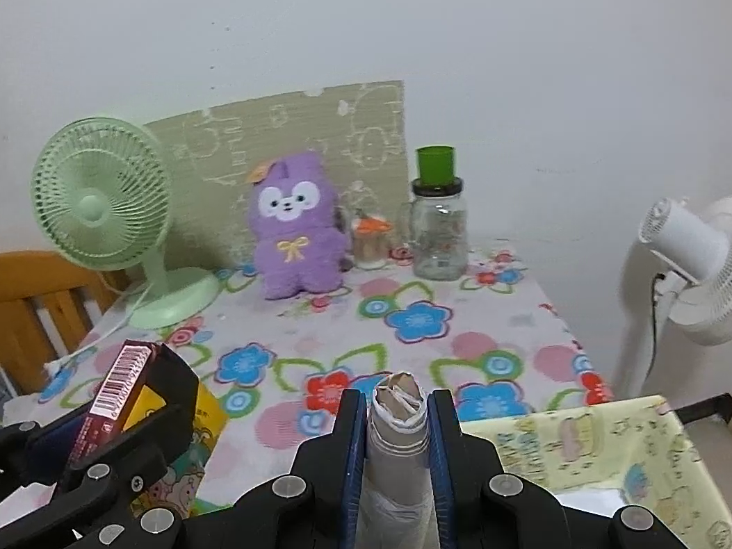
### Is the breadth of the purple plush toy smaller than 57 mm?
No

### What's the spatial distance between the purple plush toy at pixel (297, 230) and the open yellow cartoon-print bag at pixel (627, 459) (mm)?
Approximately 501 mm

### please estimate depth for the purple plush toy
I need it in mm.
Approximately 597 mm

